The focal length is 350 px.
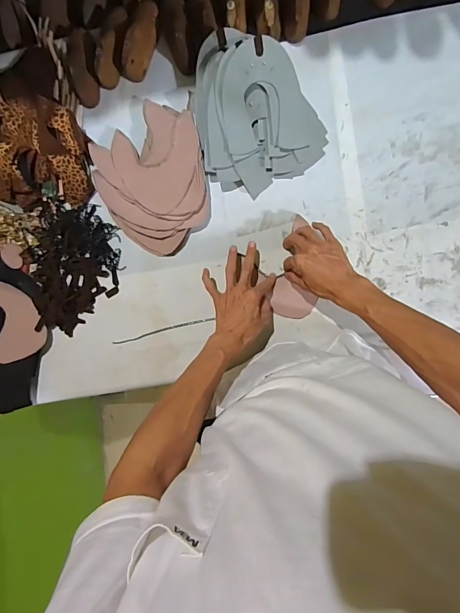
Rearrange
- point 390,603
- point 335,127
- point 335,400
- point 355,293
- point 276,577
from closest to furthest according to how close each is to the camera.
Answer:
1. point 390,603
2. point 276,577
3. point 335,400
4. point 355,293
5. point 335,127

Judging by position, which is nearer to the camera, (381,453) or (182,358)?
(381,453)

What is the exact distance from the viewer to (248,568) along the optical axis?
20.0 cm

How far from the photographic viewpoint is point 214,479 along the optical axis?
0.319 m

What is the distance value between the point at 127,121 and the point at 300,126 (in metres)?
0.333

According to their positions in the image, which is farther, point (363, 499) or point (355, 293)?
point (355, 293)

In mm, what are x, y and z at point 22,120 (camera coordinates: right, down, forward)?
(-366, -327, 625)

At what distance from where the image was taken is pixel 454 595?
163 millimetres

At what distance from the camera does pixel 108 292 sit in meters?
0.698

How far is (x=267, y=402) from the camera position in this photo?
1.338 feet

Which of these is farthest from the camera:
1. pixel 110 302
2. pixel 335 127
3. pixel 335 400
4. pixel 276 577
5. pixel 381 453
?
pixel 110 302

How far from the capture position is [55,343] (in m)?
0.717

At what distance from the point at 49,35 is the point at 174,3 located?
24.4 centimetres

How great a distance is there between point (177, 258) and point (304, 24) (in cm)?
46.4

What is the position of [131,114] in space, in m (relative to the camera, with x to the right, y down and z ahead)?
(-0.191, -0.370, 0.685)

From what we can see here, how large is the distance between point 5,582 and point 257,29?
1.518 m

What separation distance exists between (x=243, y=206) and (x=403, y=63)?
36.8cm

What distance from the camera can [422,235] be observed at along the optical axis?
0.633 m

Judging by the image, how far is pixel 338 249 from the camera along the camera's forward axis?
564 millimetres

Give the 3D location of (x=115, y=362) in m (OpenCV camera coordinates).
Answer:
(-0.226, 0.109, 0.697)

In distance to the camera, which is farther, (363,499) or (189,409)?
(189,409)

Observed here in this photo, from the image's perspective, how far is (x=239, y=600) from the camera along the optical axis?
185 mm

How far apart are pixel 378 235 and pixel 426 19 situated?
0.372 metres
